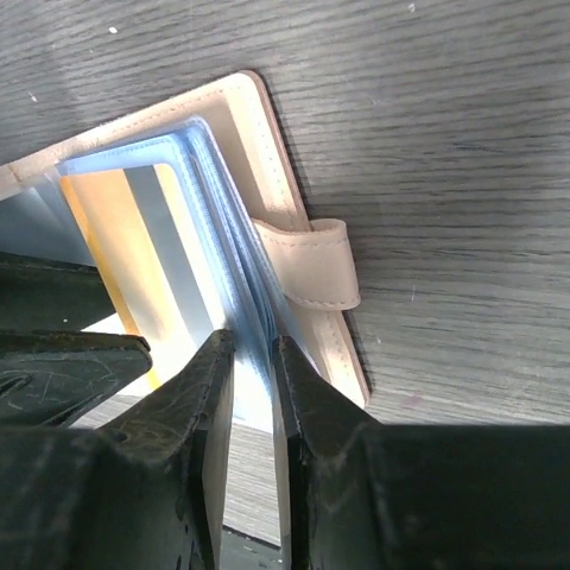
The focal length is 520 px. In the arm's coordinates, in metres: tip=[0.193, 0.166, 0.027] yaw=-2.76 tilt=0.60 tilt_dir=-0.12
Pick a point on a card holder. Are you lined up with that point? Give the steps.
Card holder: pixel (254, 113)
Spot straight below the gripper: (251, 345)
Offset right in the image ≈ -0.005 m
Offset up in the image ≈ 0.062 m
Image right, in the arm's axes = (cos(yaw), sin(yaw)) = (cos(-2.76), sin(-2.76)) = (-0.928, -0.372)
Image up, in the arm's axes = (-sin(yaw), cos(yaw)) = (0.372, -0.928)
Move = offset right * image right + offset up * image up = -0.005 * (-0.928, -0.372) + 0.062 * (0.372, -0.928) = (0.028, -0.056) m
Target = tip + move = (0.193, 0.166) + (0.028, -0.056) = (0.221, 0.110) m
Distance to move = sqrt(0.028^2 + (-0.056)^2) = 0.063 m
Lined up (within 0.02 m)? 0.063 >= 0.02, so no
